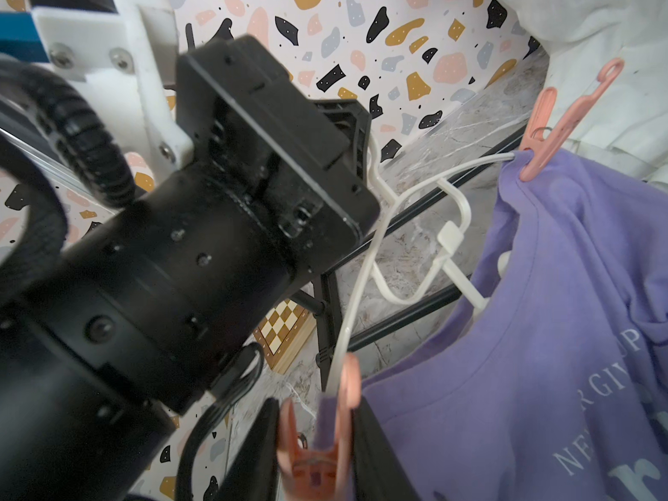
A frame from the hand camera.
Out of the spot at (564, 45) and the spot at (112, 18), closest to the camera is the spot at (112, 18).
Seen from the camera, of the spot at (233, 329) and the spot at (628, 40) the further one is the spot at (628, 40).
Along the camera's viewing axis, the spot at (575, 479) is 6.0 inches out.
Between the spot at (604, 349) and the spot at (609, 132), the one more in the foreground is the spot at (604, 349).
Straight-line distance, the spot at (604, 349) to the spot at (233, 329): 8.2 inches.
